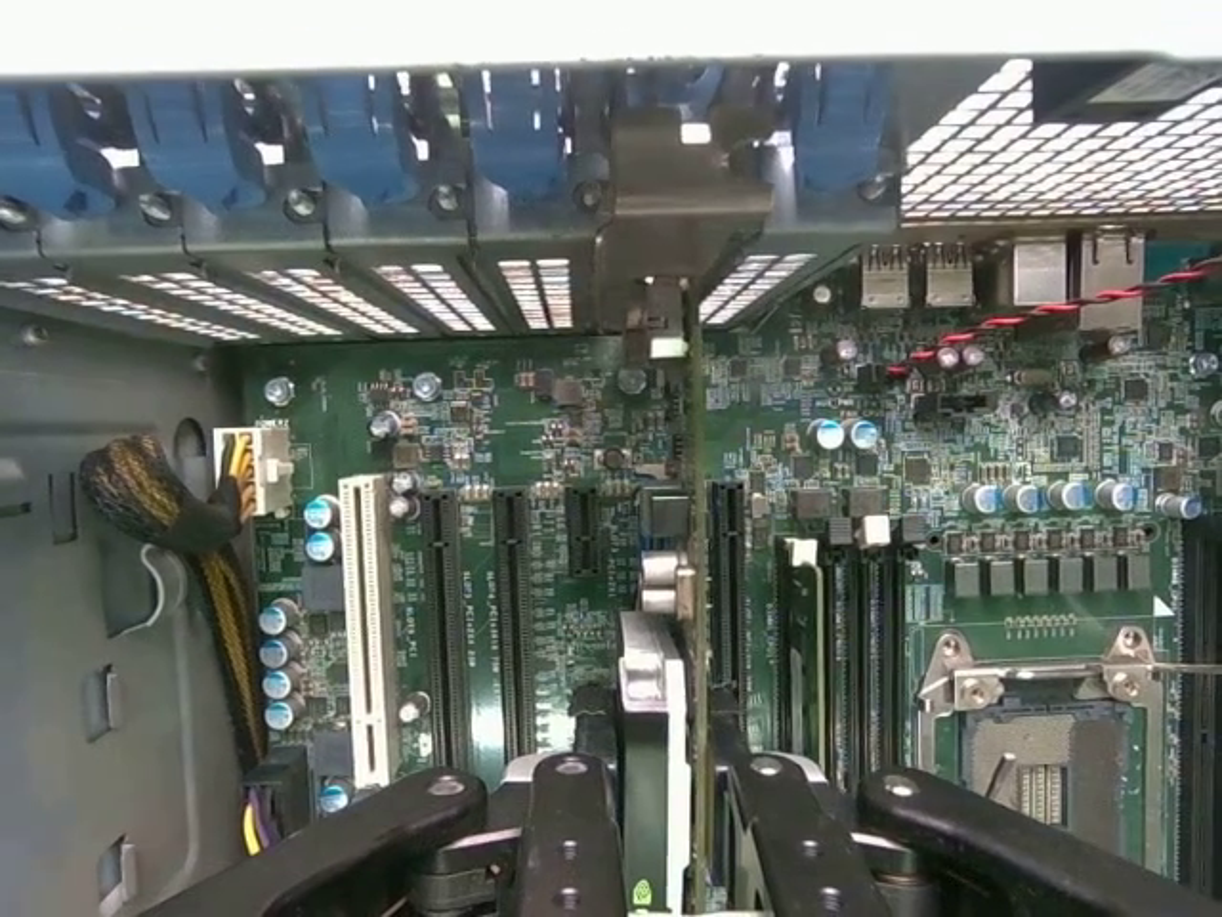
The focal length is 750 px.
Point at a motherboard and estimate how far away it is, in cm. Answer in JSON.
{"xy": [948, 574], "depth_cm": 22.1}
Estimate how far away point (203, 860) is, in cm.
19.4
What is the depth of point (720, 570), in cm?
21.6
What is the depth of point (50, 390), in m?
0.14
